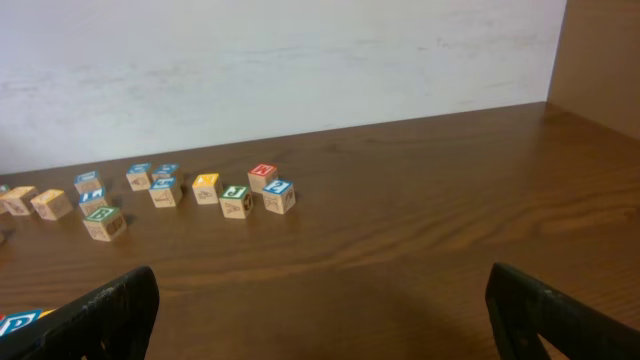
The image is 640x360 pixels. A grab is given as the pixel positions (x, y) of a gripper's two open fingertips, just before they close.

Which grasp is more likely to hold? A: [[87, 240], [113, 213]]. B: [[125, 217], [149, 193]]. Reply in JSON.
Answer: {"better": "A", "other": "finger_hits_object"}

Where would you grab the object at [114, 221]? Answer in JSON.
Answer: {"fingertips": [[79, 229], [135, 220]]}

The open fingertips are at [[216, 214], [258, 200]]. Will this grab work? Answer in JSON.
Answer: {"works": true}

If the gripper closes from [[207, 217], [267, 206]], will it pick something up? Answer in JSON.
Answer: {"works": false, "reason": "blocked"}

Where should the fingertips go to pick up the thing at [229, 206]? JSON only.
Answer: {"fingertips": [[216, 215], [259, 200]]}

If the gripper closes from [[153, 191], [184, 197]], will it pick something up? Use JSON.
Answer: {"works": true}

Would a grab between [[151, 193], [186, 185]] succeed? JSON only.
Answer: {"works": true}

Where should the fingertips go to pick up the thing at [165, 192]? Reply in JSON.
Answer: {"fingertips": [[141, 196], [194, 182]]}

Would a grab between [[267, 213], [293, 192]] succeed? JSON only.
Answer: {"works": true}

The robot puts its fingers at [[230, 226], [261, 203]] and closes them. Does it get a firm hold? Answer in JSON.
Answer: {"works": false, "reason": "finger_hits_object"}

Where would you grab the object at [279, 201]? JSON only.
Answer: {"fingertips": [[257, 216], [297, 189]]}

